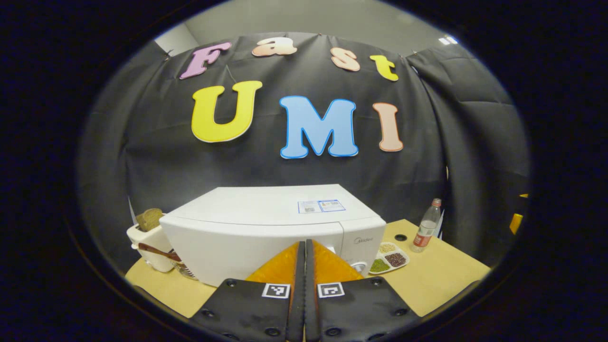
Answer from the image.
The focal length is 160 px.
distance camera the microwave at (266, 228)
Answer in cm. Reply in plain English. Looks like 20.9 cm.
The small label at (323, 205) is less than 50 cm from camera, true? Yes.
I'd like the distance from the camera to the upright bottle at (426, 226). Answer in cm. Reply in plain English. 34.7 cm, roughly.
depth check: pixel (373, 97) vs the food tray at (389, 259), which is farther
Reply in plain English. The more distant is pixel (373, 97).
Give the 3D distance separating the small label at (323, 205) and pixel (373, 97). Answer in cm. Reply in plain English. About 74.9 cm.
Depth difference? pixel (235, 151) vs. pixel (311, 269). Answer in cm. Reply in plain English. That's about 50.0 cm.
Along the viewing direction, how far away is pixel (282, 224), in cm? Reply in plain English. 22.0 cm or so.
